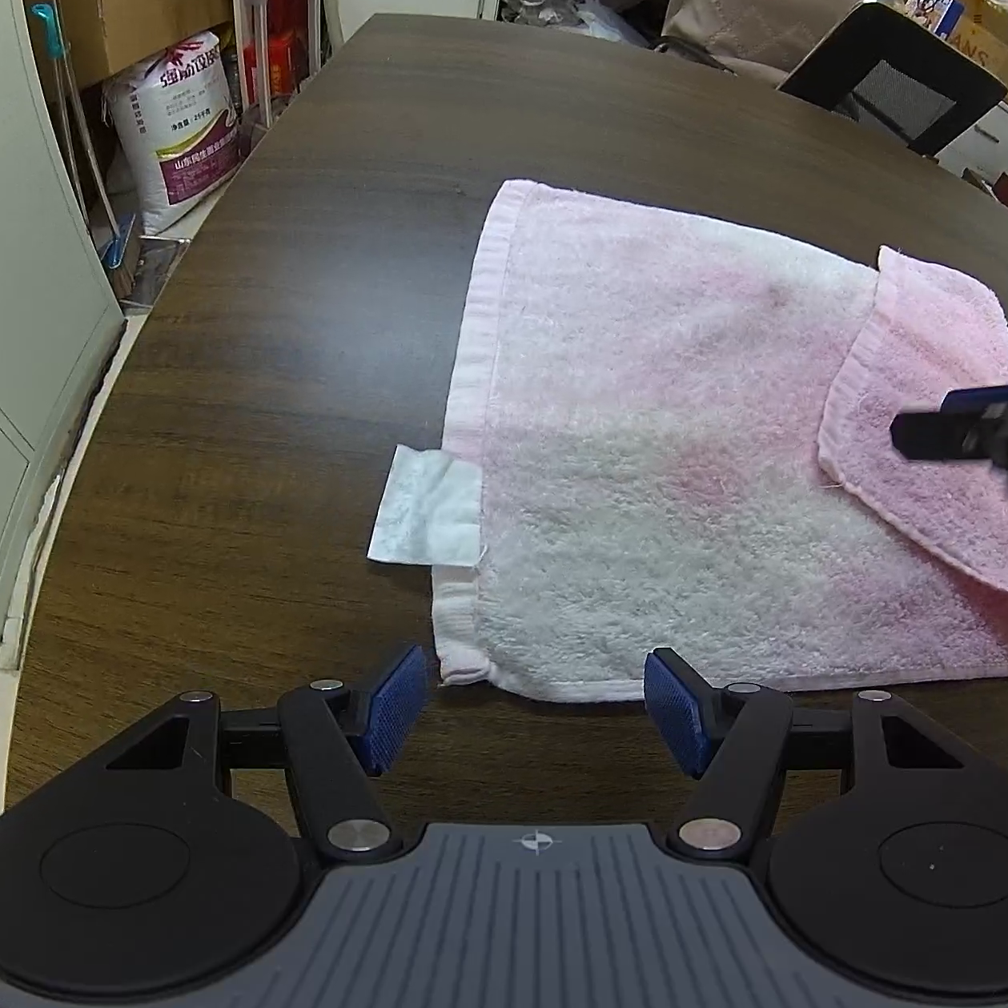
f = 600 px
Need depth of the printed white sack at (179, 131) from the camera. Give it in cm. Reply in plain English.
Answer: The distance between the lens and the printed white sack at (179, 131) is 99.6 cm.
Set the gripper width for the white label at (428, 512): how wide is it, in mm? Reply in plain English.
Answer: The breadth of the white label at (428, 512) is about 32 mm.
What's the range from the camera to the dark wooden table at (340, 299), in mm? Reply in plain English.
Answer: Relative to the camera, the dark wooden table at (340, 299) sits at a depth of 226 mm.
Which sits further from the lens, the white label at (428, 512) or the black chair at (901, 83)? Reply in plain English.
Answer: Comparing the white label at (428, 512) and the black chair at (901, 83), the more distant object is the black chair.
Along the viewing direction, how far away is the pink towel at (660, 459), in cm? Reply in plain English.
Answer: The depth of the pink towel at (660, 459) is 21.3 cm.
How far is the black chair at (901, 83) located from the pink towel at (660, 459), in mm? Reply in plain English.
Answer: Between the black chair at (901, 83) and the pink towel at (660, 459), the distance is 1022 mm.
